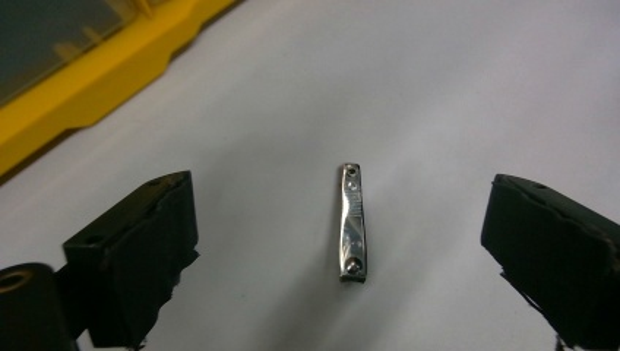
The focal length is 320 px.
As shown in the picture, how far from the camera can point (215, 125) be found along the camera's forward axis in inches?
6.66

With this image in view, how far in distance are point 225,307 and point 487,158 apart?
151mm

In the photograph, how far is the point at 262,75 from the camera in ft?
0.595

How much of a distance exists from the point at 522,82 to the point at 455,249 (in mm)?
113

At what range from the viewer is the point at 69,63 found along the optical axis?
0.486ft

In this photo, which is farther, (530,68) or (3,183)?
(530,68)

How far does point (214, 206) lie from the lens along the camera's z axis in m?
0.154

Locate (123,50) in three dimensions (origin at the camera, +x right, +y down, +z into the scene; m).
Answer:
(-0.092, -0.062, 0.155)

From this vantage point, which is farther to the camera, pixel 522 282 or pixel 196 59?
pixel 196 59

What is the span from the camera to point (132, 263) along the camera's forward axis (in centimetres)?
6.4

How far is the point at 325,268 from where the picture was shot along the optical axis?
146mm

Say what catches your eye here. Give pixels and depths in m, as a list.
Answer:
- nail clipper [353, 221]: 0.148 m
- bench [439, 88]: 0.183 m

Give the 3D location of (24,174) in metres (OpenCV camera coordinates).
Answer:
(-0.141, -0.001, 0.156)

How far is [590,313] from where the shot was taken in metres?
0.062

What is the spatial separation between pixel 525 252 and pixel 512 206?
0.011m

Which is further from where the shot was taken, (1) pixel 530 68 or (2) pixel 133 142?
(1) pixel 530 68

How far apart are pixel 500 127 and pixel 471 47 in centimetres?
5.6

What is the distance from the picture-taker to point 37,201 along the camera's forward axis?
5.96 inches
